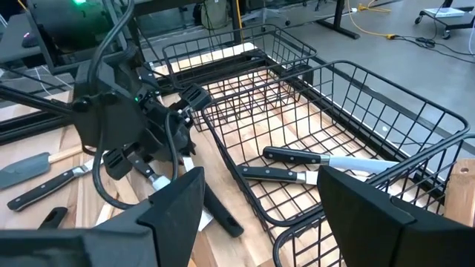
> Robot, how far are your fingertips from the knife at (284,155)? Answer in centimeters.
30.6
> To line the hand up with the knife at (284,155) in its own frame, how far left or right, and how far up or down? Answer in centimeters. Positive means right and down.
[6.1, 12.3]
